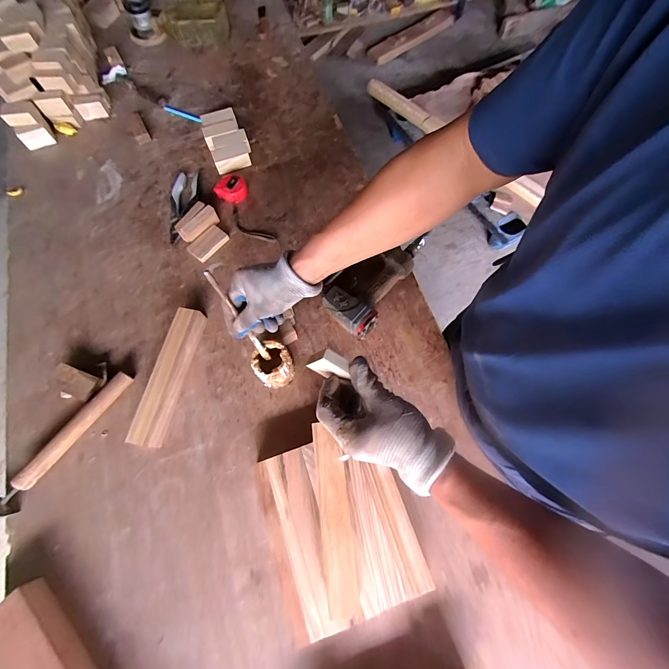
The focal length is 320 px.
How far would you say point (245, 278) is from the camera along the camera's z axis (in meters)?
0.43

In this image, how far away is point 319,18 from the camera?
1.81 meters

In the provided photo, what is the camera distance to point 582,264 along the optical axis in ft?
0.66

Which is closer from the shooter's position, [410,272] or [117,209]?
[410,272]

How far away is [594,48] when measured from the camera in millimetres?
203

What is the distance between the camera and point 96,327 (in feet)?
2.07

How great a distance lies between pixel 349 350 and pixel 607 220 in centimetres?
46.3

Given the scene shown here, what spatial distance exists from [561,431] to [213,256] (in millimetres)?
673

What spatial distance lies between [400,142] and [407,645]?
1946 mm

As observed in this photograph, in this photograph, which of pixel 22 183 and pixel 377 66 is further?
pixel 377 66

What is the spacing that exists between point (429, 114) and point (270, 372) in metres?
1.71

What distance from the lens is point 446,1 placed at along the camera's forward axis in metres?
1.93

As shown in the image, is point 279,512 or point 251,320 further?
point 279,512

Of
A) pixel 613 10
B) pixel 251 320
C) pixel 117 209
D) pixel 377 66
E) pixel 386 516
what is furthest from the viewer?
pixel 377 66

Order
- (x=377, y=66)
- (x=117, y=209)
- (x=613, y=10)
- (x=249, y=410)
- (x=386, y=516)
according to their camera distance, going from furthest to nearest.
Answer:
(x=377, y=66), (x=117, y=209), (x=249, y=410), (x=386, y=516), (x=613, y=10)

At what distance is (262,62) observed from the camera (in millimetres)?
896

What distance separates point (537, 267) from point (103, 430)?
2.234 feet

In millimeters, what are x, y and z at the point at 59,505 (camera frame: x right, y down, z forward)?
(-447, 278, 519)

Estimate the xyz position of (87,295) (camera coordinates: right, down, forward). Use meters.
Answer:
(-0.505, -0.079, 0.651)

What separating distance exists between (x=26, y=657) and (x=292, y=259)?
0.66 m

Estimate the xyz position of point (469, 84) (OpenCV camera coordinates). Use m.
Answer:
(0.696, -1.285, 1.640)

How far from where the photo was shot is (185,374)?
596mm

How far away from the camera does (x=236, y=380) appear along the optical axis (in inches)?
24.05
